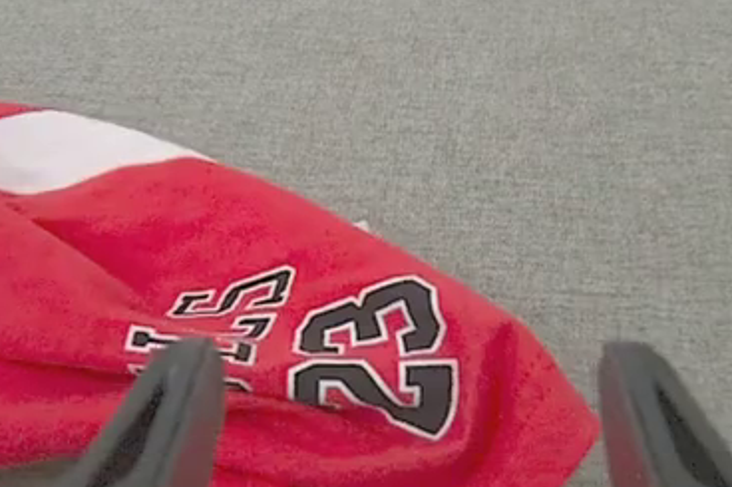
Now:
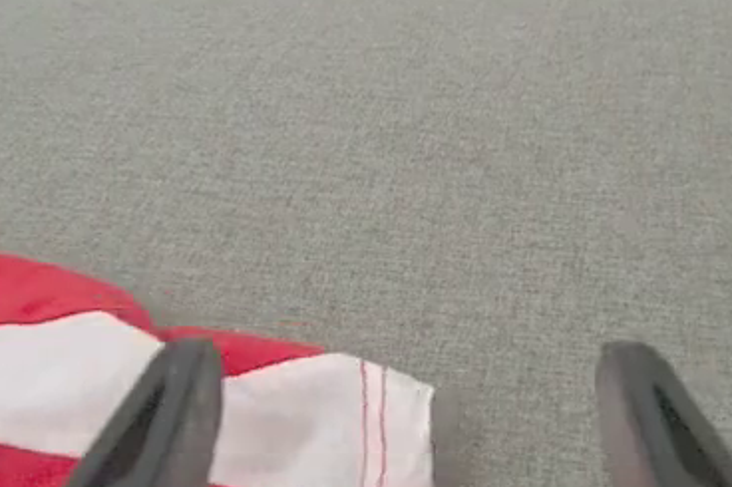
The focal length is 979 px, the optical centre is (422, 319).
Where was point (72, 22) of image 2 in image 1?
out of view
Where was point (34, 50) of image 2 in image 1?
out of view
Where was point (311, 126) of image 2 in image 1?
[183, 26]
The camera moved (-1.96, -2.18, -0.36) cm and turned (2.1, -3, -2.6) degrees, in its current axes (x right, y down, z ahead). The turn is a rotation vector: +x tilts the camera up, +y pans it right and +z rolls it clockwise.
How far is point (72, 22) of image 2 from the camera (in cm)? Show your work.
Match in image 1: out of view, so can't triangulate
Depth: about 41.3 cm
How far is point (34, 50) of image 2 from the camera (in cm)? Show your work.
Match in image 1: out of view, so can't triangulate
Depth: about 39.0 cm
